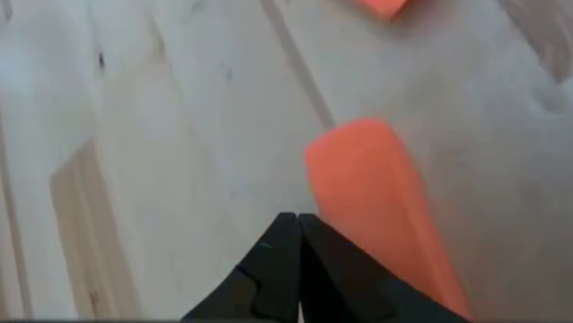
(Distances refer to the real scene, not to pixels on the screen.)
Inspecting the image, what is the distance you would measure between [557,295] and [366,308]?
1.14 inches

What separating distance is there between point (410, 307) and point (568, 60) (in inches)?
1.65

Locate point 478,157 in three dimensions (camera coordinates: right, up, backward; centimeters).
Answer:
(3.0, 0.1, -7.2)

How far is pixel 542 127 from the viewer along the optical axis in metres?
0.067

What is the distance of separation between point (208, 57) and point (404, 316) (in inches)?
2.97

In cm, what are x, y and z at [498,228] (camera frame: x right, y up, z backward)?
(3.3, -1.0, -7.1)

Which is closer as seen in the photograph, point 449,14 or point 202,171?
point 449,14

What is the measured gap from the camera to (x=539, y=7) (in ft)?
0.222

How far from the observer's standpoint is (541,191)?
6.8 centimetres

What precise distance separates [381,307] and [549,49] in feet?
0.147

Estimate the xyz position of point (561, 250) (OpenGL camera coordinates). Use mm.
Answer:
(40, -13, -67)

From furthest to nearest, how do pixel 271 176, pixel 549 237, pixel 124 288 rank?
pixel 124 288
pixel 271 176
pixel 549 237

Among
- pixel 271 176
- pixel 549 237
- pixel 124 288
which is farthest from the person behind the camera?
pixel 124 288

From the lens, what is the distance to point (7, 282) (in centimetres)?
16.6

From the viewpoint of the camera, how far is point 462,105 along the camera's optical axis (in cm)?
7.3

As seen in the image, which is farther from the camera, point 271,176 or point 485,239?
point 271,176

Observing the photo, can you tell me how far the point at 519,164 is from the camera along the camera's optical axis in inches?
2.73

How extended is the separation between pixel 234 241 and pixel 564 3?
7.6 centimetres

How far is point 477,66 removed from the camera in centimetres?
7.2

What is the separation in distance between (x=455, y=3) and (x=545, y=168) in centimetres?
3.0

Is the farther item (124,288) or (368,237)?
(124,288)

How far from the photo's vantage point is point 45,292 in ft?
0.495

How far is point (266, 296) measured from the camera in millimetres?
65
